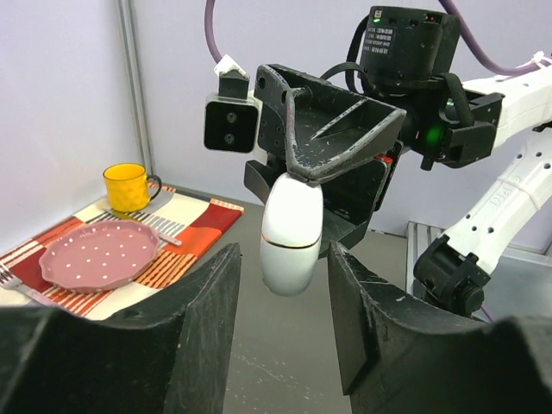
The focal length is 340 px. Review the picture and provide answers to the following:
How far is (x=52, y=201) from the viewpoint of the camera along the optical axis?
71.9cm

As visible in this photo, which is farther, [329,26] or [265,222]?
[329,26]

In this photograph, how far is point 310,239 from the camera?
0.120 meters

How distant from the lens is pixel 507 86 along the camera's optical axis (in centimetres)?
31.5

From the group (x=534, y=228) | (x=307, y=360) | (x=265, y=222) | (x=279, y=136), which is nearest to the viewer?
(x=265, y=222)

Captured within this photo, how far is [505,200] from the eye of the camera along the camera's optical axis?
0.430 meters

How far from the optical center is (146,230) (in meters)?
0.677

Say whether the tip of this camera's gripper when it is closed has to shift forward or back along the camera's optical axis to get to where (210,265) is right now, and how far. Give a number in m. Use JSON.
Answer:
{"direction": "back", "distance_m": 0.033}

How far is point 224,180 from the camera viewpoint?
917 millimetres

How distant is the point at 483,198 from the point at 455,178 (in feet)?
0.962

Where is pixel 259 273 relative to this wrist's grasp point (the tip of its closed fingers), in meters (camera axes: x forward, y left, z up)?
(0.469, 0.040, -0.102)

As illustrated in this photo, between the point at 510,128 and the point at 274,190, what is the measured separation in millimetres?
297

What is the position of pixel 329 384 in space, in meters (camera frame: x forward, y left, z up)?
(0.443, -0.064, -0.234)

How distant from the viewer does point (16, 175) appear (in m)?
0.637

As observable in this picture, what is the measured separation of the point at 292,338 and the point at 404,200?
44.5 centimetres

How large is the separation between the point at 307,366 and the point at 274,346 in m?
0.055

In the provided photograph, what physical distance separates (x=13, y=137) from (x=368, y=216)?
0.697 m

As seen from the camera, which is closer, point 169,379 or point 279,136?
point 169,379

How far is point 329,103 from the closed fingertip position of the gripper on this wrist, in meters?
0.100

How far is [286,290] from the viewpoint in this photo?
0.124m

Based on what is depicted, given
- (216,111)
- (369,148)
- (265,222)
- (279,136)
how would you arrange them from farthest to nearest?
1. (216,111)
2. (279,136)
3. (369,148)
4. (265,222)

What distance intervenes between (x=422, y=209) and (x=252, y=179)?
2.092 feet

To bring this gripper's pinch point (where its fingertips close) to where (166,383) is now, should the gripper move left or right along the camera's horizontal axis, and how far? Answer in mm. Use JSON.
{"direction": "left", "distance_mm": 22}

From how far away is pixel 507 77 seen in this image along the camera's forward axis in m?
0.336

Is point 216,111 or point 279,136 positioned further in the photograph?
point 216,111

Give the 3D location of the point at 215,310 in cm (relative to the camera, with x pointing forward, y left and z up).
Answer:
(10.1, 2.0, -3.1)

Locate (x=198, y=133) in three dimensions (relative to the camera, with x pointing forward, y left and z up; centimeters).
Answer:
(87.5, 21.2, 19.3)
